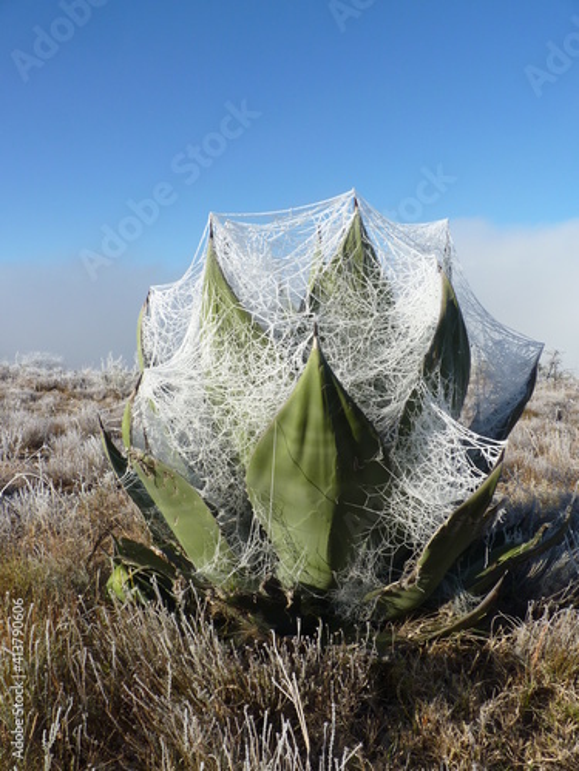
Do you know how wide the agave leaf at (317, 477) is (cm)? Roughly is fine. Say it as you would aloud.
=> Forty-two centimetres.
